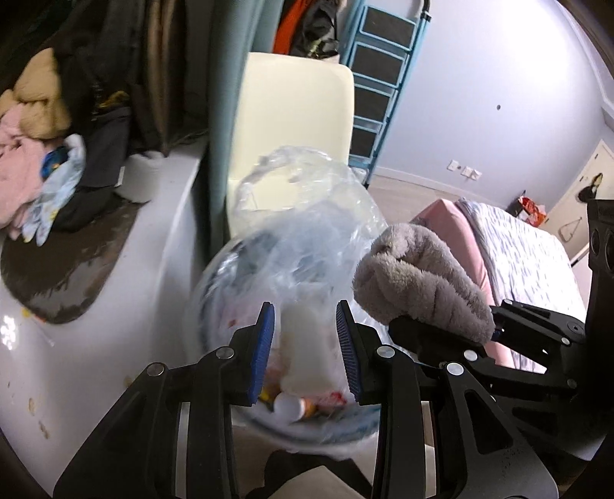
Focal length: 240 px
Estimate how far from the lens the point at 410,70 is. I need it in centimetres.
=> about 90.9 centimetres
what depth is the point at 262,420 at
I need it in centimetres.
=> about 14.6 centimetres
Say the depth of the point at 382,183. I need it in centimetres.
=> about 164.3 centimetres
